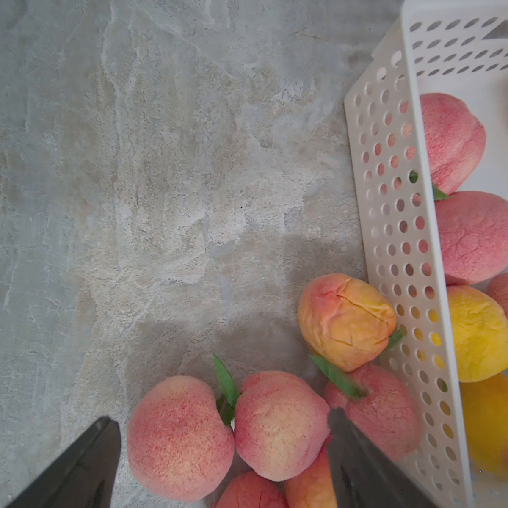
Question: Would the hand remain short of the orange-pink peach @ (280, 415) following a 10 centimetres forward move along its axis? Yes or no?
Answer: no

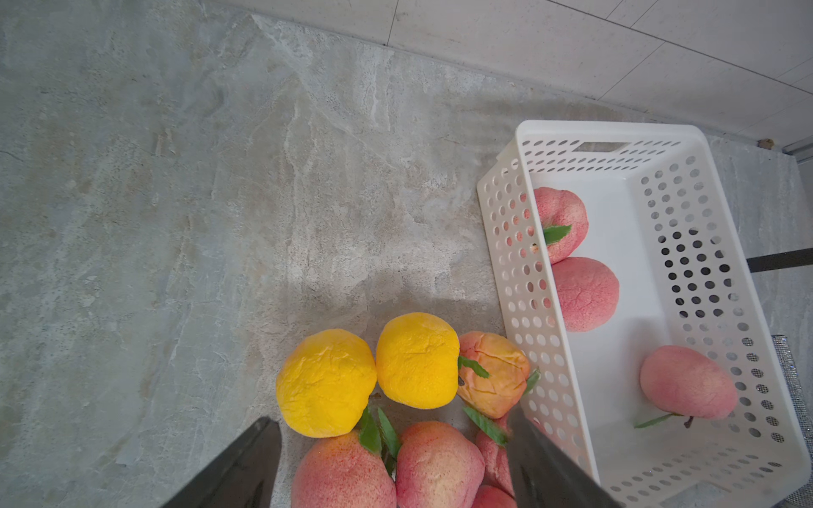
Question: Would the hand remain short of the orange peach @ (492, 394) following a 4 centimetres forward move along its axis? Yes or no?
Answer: yes

